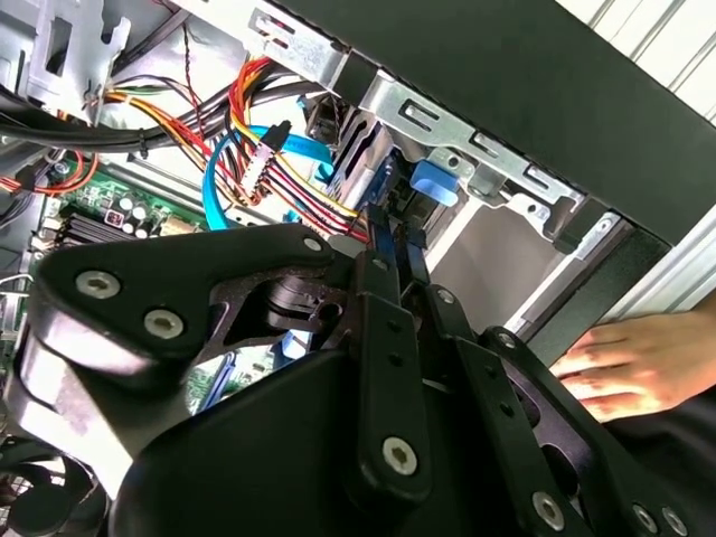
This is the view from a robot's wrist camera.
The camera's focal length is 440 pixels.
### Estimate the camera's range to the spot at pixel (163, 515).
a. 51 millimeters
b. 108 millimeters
a.

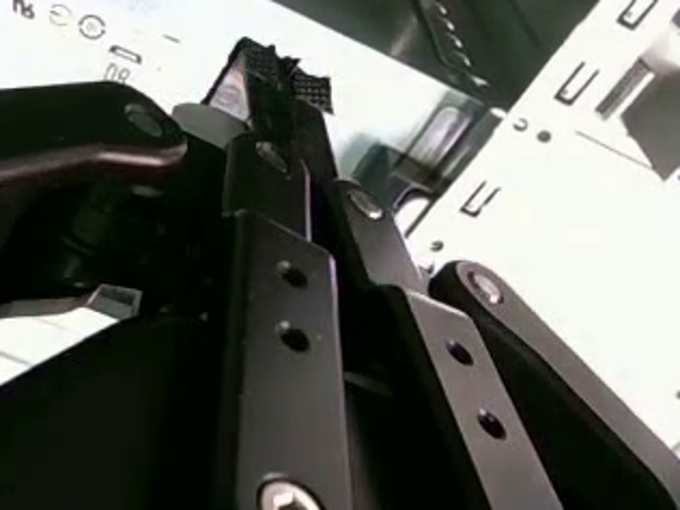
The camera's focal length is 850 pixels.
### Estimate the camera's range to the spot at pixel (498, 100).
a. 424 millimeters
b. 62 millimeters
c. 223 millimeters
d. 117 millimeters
c.

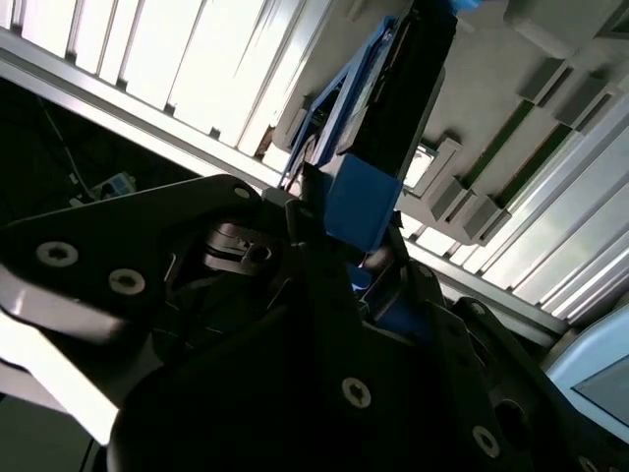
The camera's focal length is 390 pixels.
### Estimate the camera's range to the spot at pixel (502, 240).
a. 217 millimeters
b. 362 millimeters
b.

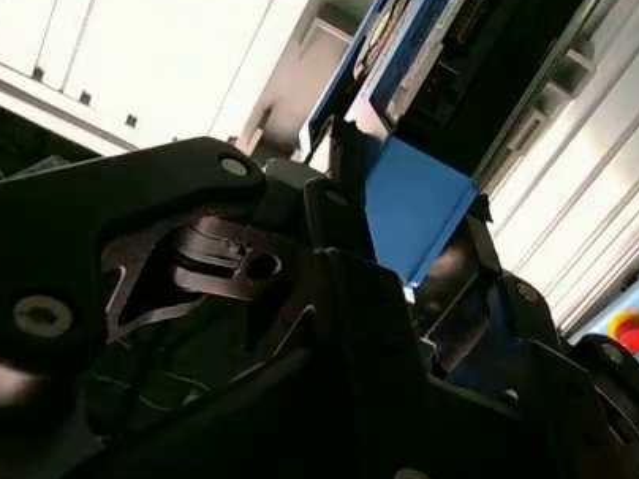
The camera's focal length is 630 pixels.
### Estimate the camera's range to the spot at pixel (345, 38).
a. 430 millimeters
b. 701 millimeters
a.

